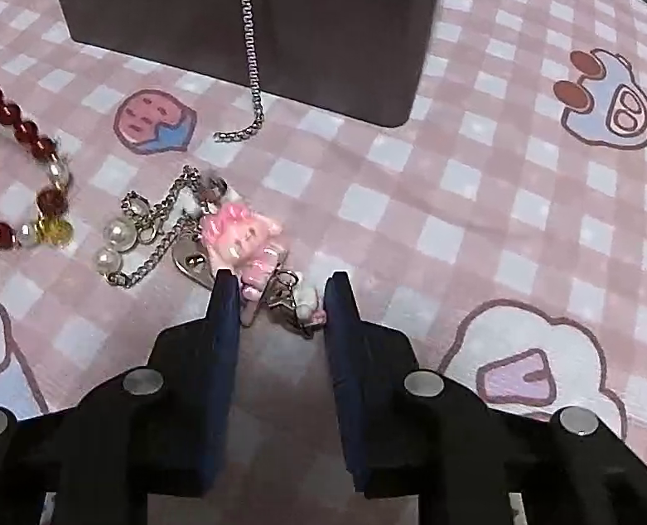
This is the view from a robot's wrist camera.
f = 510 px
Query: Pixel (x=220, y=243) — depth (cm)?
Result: About 12.9 cm.
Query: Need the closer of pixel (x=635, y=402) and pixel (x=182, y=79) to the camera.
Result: Pixel (x=635, y=402), by the look of it.
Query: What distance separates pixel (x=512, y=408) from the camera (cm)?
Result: The depth is 12.0 cm.
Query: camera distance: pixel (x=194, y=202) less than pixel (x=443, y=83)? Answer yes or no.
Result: Yes.
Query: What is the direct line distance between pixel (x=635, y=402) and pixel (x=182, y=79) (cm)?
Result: That's roughly 17.8 cm.
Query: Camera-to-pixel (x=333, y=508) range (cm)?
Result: That's 10.8 cm.
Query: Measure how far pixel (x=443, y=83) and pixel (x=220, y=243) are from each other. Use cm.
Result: Roughly 10.0 cm.
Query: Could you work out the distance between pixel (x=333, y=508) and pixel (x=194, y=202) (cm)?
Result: Close to 9.0 cm.
